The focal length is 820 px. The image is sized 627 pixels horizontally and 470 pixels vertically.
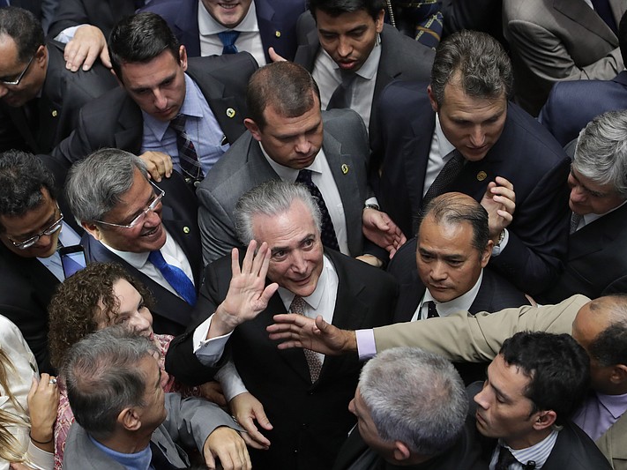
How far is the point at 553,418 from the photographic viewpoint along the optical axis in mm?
2768

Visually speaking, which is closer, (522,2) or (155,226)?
(155,226)

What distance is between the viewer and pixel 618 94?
3862mm

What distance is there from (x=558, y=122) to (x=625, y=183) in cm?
73

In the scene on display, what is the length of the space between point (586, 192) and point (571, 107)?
2.20 feet

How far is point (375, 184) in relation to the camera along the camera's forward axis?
4186mm

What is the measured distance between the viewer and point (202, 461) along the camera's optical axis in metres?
3.37

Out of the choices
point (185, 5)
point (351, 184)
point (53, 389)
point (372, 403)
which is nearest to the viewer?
point (372, 403)

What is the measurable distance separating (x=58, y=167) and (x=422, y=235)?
2.09m

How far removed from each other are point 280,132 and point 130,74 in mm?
922

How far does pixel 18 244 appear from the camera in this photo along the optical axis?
3.74m

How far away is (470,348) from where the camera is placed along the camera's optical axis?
10.6 ft

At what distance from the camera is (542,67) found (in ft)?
14.9

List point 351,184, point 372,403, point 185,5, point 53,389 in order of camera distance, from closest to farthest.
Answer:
point 372,403
point 53,389
point 351,184
point 185,5

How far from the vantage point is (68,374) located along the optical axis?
9.41 ft

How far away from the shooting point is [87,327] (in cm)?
320

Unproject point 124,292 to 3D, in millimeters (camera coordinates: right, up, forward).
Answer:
(-762, -231, 3320)

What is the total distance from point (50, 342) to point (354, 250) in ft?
5.06

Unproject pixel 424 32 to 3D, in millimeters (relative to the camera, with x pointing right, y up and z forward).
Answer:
(696, 1270, 5141)

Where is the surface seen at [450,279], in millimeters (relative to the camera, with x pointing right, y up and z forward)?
(545, -179, 3273)

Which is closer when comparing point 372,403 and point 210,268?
point 372,403

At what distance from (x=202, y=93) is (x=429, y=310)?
1.74 meters

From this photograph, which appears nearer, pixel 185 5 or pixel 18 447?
pixel 18 447
